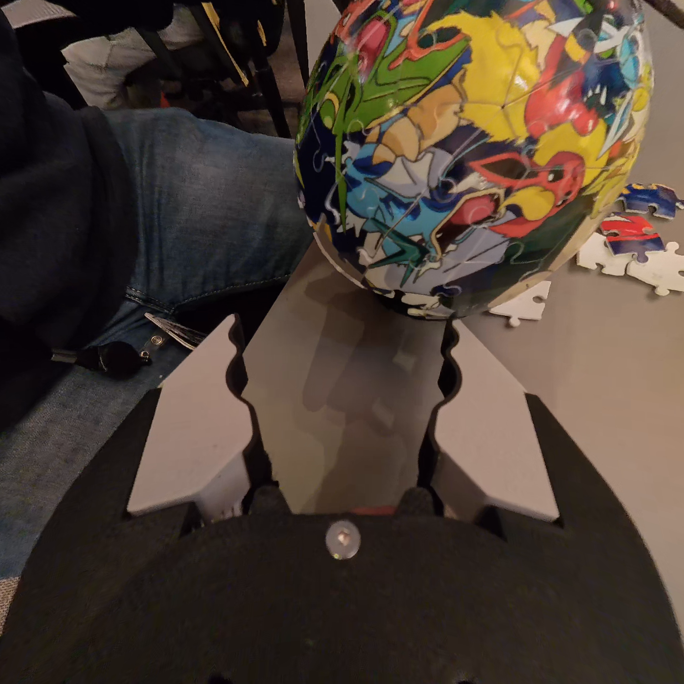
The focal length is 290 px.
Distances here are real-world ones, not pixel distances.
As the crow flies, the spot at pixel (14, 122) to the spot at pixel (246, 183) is 173 mm.
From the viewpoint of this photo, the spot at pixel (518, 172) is 76 mm away.
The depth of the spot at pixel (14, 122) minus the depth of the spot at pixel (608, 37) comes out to 115 mm.
